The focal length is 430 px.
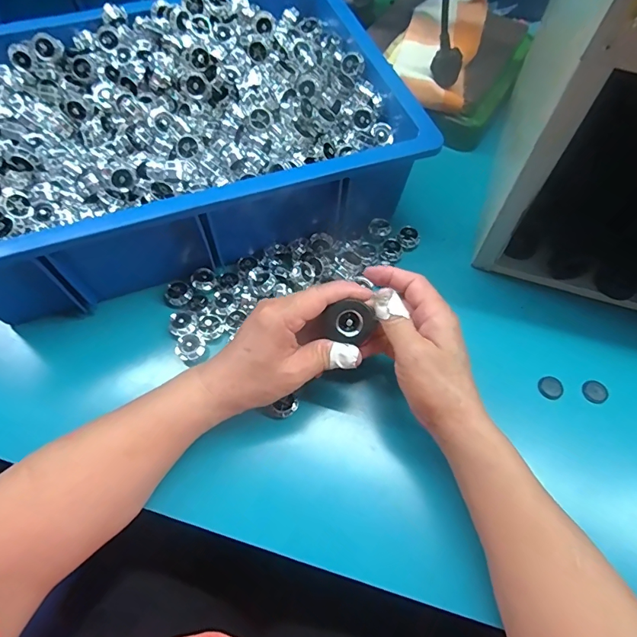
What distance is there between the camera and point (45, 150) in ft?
1.32

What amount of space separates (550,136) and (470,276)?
171 millimetres

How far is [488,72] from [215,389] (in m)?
0.53

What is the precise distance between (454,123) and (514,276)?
8.26 inches

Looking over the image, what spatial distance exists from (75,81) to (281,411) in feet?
1.32

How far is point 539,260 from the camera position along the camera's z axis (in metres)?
0.45

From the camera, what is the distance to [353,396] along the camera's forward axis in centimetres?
38.8

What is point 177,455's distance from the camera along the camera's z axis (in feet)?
1.07

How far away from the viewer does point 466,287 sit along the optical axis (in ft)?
1.50

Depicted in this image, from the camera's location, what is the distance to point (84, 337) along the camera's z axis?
0.43 m

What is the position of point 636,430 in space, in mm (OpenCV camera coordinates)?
(287, 101, 388)

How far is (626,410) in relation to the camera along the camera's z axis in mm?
390

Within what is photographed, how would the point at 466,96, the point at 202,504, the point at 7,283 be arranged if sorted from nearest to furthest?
the point at 202,504, the point at 7,283, the point at 466,96

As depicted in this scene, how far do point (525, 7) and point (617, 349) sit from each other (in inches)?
22.52

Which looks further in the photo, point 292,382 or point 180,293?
point 180,293

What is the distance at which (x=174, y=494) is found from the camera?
346 millimetres

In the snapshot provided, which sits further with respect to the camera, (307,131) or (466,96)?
(466,96)

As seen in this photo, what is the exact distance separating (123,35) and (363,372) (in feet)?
1.44

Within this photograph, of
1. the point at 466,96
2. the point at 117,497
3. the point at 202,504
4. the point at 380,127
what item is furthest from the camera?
the point at 466,96

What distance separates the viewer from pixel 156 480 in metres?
0.33

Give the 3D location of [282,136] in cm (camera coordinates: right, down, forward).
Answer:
(-3.6, -18.1, 42.8)

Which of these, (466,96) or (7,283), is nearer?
(7,283)

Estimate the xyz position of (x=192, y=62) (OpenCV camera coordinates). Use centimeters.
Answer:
(-12.7, -25.8, 43.4)
